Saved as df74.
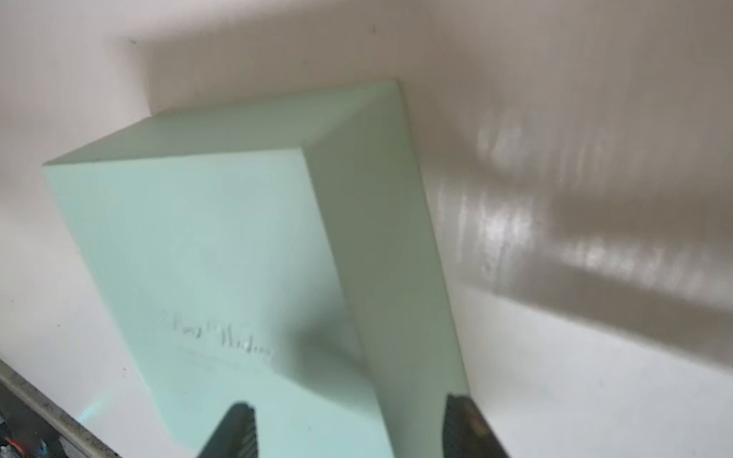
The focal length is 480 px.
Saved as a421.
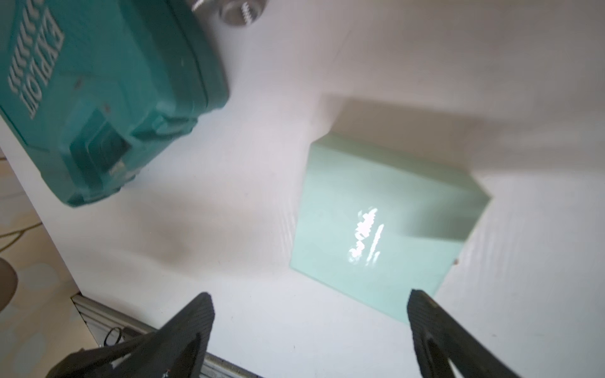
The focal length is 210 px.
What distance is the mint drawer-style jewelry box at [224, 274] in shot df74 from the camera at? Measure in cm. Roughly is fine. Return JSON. {"value_cm": 10}
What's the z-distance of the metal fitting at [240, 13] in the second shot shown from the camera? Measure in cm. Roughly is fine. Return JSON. {"value_cm": 14}
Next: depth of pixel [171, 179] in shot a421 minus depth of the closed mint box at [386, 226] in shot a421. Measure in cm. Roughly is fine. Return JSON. {"value_cm": 9}
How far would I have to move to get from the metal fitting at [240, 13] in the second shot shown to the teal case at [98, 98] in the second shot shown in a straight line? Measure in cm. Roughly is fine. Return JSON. {"value_cm": 12}
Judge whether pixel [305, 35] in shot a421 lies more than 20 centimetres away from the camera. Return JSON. {"value": false}
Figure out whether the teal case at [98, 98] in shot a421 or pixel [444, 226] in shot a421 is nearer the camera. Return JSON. {"value": "pixel [444, 226] in shot a421"}
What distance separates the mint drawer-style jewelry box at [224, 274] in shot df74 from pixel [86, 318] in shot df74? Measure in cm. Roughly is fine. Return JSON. {"value_cm": 18}
